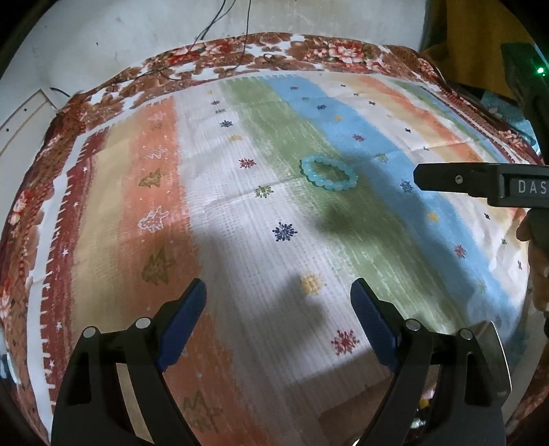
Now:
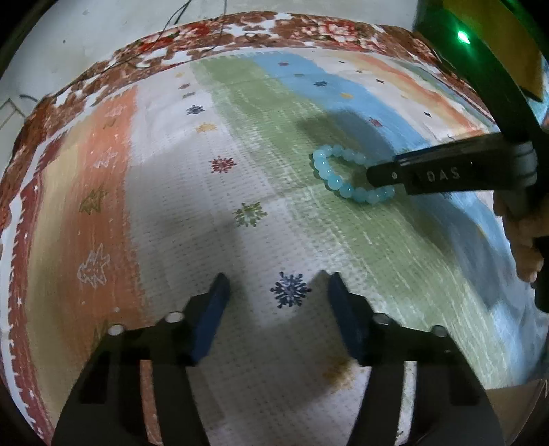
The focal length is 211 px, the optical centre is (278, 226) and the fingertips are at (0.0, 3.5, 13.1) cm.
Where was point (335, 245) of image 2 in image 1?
[313, 210]
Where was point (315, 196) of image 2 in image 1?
[304, 183]
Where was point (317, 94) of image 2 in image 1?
[316, 116]
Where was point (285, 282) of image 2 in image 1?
[281, 227]
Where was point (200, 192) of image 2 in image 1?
[233, 178]
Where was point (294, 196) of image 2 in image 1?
[291, 183]
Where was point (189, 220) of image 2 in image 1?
[225, 193]
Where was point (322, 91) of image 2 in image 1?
[320, 113]
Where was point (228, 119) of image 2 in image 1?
[250, 133]
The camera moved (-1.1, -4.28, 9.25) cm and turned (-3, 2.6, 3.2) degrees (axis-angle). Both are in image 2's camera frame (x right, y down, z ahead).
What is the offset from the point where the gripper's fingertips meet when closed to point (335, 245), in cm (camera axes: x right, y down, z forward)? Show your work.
Same point in image 1: (313, 210)
Lens distortion: small
Without the rotation = (313, 210) rotated by (3, -2.6, -3.2) degrees = (302, 197)
Parallax in y = 197 - 245 = -48 px
Pixels from centre = 197 - 226 = -29 px
Depth = (focal length * move down - pixels from centre * move ahead) / parallax = (211 * (-4.28) - (-29) * 9.25) / (-48) = (-903.08 - (-268.25)) / (-48) = -634.83 / (-48) = 13.2 cm
Right of the camera = (x - centre x) * depth / focal length = (335 - 278) * 13.2 / 211 = 3.6 cm
Down from the camera = (y - centre y) * depth / focal length = (245 - 226) * 13.2 / 211 = 1.2 cm
Offset = (right, down, depth) - fingertips = (3.6, 1.2, 13.2) - (0.0, 3.5, 13.1) = (3.6, -2.3, 0.1) cm
Between the fingers? no
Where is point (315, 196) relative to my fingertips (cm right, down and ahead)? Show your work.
Same point in image 1: (304, 183)
Lens distortion: small
Without the rotation = (304, 183) rotated by (3, -2.6, -3.2) degrees = (292, 170)
Parallax in y = 170 - 196 = -26 px
Pixels from centre = 170 - 226 = -56 px
Depth = (focal length * move down - pixels from centre * move ahead) / parallax = (211 * (-4.28) - (-56) * 9.25) / (-26) = (-903.08 - (-518)) / (-26) = -385.08 / (-26) = 14.8 cm
Right of the camera = (x - centre x) * depth / focal length = (315 - 278) * 14.8 / 211 = 2.6 cm
Down from the camera = (y - centre y) * depth / focal length = (196 - 226) * 14.8 / 211 = -2.1 cm
Offset = (right, down, depth) - fingertips = (2.6, -2.1, 14.8) - (0.0, 3.5, 13.1) = (2.6, -5.6, 1.7) cm
Between the fingers? no
